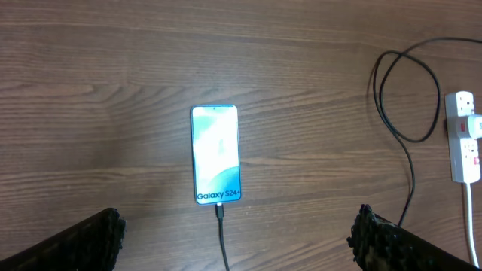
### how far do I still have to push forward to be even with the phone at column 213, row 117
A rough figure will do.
30 centimeters

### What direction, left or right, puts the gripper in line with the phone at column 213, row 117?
Left

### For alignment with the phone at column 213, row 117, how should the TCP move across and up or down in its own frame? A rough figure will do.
5 centimeters to the left and 8 centimeters down

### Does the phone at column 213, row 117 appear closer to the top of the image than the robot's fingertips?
Yes

